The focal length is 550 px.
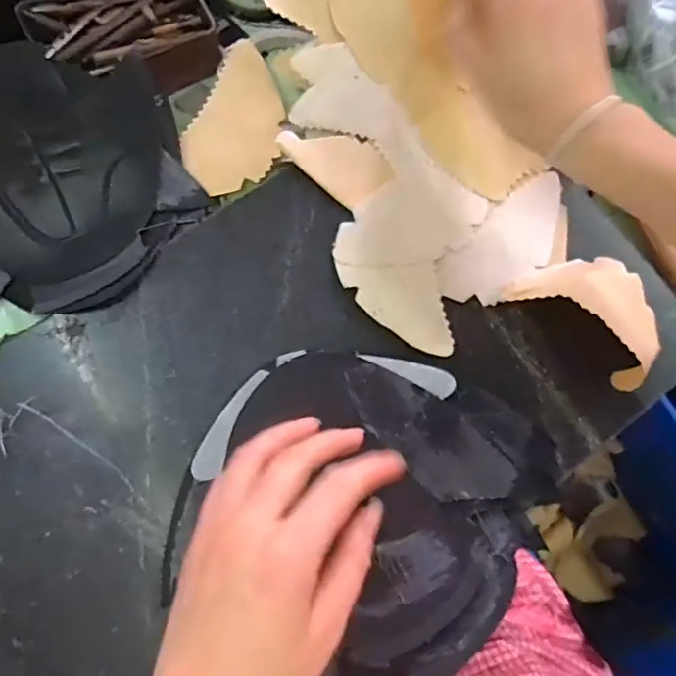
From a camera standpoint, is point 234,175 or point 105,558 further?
point 234,175

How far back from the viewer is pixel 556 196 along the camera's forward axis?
41.1 cm

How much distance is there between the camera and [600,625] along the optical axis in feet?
2.883

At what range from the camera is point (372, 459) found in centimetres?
27.8

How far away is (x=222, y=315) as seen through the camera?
39.1cm

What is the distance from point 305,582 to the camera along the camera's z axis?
23.3 centimetres

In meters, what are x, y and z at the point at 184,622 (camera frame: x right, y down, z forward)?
(-0.065, 0.122, 0.242)

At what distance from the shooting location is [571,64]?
0.295 meters

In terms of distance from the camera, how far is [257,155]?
0.433 meters

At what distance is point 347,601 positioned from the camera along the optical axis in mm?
247

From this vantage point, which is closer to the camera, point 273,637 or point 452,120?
point 273,637

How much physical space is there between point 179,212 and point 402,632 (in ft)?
1.058

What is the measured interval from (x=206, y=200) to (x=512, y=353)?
25.6 cm

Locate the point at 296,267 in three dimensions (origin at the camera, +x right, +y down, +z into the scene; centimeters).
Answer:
(-2.9, -5.1, 39.8)

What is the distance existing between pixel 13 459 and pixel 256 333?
173 millimetres

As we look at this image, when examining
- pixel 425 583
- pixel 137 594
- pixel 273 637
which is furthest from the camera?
pixel 137 594

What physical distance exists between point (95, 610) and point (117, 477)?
7.9 centimetres

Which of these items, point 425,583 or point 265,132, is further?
point 265,132

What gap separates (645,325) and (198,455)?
1.048ft

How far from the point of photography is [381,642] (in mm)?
308

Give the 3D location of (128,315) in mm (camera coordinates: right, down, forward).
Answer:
(-143, -16, 387)

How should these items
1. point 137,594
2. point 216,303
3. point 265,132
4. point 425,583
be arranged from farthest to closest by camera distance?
point 265,132, point 216,303, point 137,594, point 425,583

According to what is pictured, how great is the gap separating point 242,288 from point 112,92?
6.89 inches
